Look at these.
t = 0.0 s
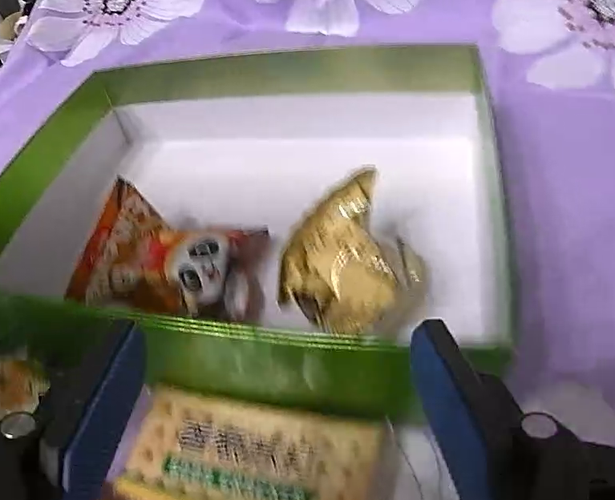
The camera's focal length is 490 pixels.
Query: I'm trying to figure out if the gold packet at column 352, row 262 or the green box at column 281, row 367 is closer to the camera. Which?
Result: the green box
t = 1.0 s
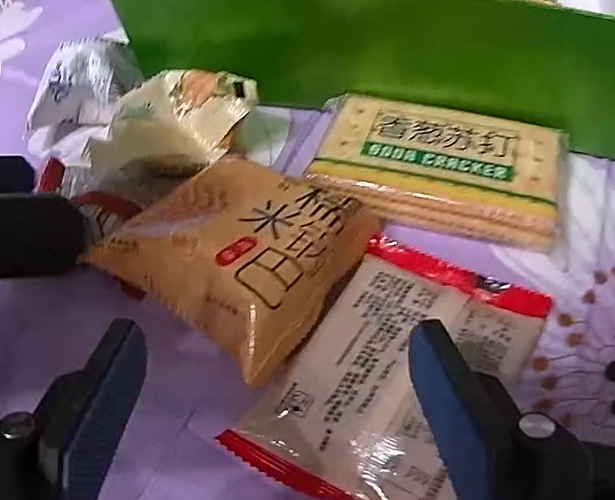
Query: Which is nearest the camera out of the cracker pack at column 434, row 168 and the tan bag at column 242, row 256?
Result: the tan bag
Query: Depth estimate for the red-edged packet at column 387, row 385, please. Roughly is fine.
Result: 14 centimetres
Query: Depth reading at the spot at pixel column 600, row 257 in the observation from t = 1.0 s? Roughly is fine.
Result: 16 centimetres
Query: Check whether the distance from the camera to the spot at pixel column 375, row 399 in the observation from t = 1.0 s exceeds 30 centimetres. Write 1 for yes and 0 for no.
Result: 0
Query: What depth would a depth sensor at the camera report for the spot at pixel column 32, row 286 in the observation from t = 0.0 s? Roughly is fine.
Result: 28 centimetres
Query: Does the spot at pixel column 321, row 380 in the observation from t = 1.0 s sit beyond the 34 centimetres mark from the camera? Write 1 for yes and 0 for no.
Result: 0
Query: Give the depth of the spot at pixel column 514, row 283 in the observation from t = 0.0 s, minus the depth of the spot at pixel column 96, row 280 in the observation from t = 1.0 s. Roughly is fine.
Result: -4 centimetres
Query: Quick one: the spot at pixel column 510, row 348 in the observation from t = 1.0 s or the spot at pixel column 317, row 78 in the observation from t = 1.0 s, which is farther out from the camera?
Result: the spot at pixel column 317, row 78 in the observation from t = 1.0 s
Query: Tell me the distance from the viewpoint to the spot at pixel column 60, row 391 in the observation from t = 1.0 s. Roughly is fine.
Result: 8 centimetres
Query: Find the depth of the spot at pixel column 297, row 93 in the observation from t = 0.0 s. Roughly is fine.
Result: 31 centimetres
